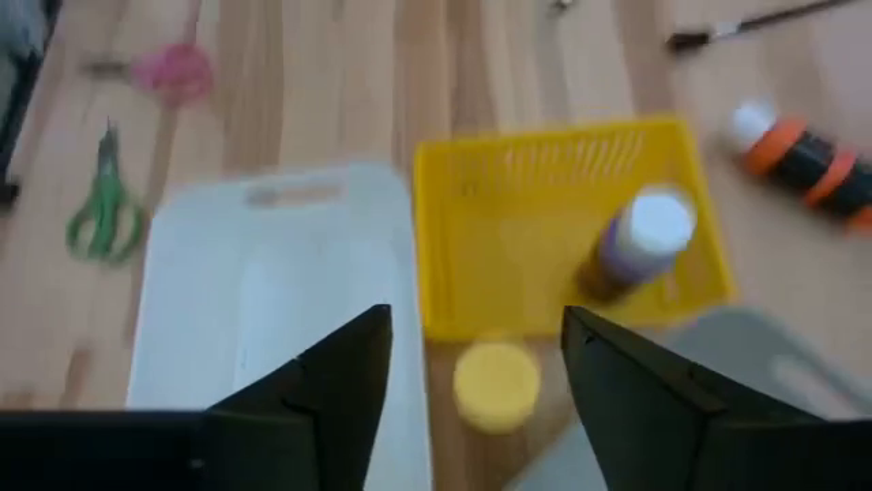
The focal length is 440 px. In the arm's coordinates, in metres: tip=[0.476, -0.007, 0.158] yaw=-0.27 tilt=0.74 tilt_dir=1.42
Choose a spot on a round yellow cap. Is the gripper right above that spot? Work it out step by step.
Round yellow cap: at (497, 382)
Spot straight below the gripper: (482, 359)
Offset right in the image ≈ 0.006 m
Offset up in the image ≈ -0.009 m
Image right, in the arm's axes = (cos(yaw), sin(yaw)) = (cos(-0.27), sin(-0.27)) = (0.964, -0.267)
Image up, in the arm's axes = (-sin(yaw), cos(yaw)) = (0.267, 0.964)
Move = offset right · image right + offset up · image up = 0.006 · (0.964, -0.267) + (-0.009) · (0.267, 0.964) = (0.003, -0.010) m
New position = tip + move = (0.476, -0.007) + (0.003, -0.010) = (0.479, -0.017) m
Length of the move = √(0.003² + (-0.010)²) = 0.010 m
Lined up (within 0.02 m)? 0.010 < 0.02, so yes
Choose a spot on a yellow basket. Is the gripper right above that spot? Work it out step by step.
Yellow basket: at (522, 195)
Spot straight below the gripper: (482, 359)
Offset right in the image ≈ 0.030 m
Offset up in the image ≈ 0.117 m
Image right, in the arm's axes = (cos(yaw), sin(yaw)) = (cos(-0.27), sin(-0.27)) = (0.964, -0.267)
Image up, in the arm's axes = (-sin(yaw), cos(yaw)) = (0.267, 0.964)
Move = offset right · image right + offset up · image up = 0.030 · (0.964, -0.267) + 0.117 · (0.267, 0.964) = (0.060, 0.105) m
New position = tip + move = (0.476, -0.007) + (0.060, 0.105) = (0.536, 0.098) m
Length of the move = √(0.060² + 0.105²) = 0.121 m
Lined up (within 0.02 m)? 0.121 ≥ 0.02, so no
